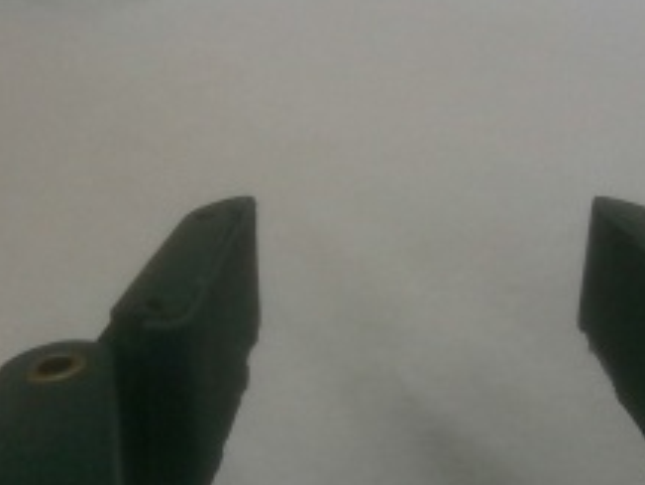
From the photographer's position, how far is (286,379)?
0.518ft

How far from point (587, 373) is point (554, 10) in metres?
0.159

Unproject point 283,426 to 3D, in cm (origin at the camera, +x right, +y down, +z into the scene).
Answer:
(-0.8, 4.2, 15.0)

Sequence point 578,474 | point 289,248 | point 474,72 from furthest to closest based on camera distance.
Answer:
point 474,72 → point 289,248 → point 578,474

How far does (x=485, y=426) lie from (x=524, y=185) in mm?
77

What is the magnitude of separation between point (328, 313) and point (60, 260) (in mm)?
76

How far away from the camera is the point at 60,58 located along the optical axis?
23.7 centimetres

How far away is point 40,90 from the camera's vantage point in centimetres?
22.7

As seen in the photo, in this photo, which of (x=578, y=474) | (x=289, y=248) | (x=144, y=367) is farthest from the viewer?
(x=289, y=248)

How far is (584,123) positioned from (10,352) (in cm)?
18.1

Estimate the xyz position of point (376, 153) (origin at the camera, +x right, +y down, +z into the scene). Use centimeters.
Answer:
(1.7, -2.8, 20.3)

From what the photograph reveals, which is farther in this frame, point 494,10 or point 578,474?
point 494,10

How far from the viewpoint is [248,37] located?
241mm

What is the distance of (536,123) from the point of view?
208mm

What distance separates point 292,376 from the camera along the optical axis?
6.22 inches

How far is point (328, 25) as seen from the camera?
246 mm

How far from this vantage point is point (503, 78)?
8.76 inches

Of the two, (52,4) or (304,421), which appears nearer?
(304,421)

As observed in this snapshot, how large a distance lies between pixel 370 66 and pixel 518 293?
0.342ft

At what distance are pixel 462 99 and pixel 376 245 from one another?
7.0cm

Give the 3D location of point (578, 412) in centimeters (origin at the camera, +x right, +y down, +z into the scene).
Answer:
(5.9, 3.9, 14.8)

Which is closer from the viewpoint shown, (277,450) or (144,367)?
(144,367)

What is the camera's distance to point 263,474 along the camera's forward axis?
14.4 cm
